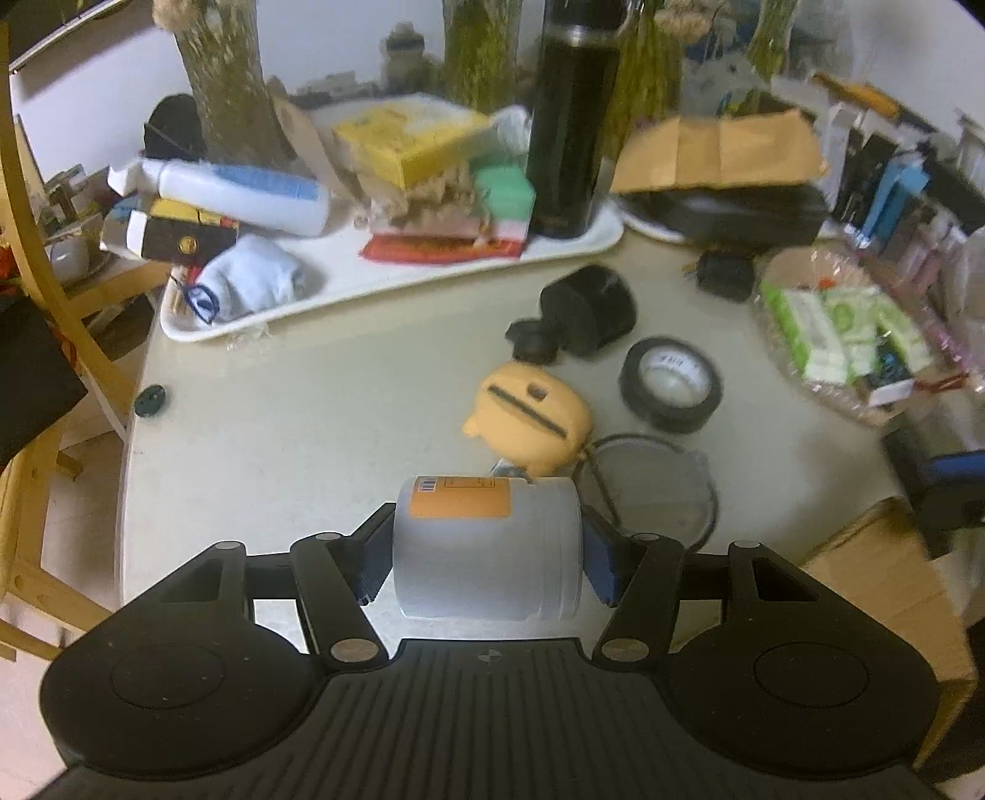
Is the yellow pouch located at x=532, y=409 nearer the camera than the orange label located at x=460, y=500, or is it the reverse?
Answer: orange label
If you measured the orange label located at x=460, y=500 with a tape, what would you get along its longest side (centimetres)? Leave out the unit.
Answer: 3
What is the distance between the camera and the black cylinder located at x=588, y=311 (centimetres)? Leave out the unit.
Answer: 28
